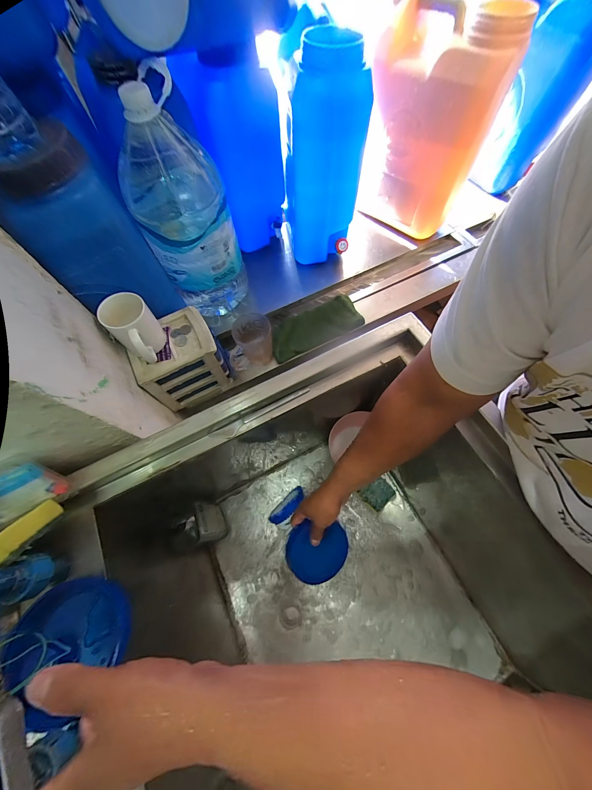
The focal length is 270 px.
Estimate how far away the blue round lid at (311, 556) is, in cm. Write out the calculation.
Opposite edges: (308, 520), (308, 585)
Physical span ≈ 12.4 cm
Span in pixels = 585 - 520 = 65 px
Depth = focal length · physical span / span in pixels = 270 · 12.4 / 65 = 51.5 cm
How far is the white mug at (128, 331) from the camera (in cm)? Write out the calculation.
Opposite edges: (100, 303), (157, 360)
Physical span ≈ 15.3 cm
Span in pixels = √((157 - 100)² + (360 - 303)²) = 81 px
Depth = focal length · physical span / span in pixels = 270 · 15.3 / 81 = 51.0 cm
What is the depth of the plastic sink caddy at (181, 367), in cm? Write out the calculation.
Opposite edges: (160, 319), (202, 403)
Physical span ≈ 22.1 cm
Span in pixels = √((202 - 160)² + (403 - 319)²) = 94 px
Depth = focal length · physical span / span in pixels = 270 · 22.1 / 94 = 63.5 cm
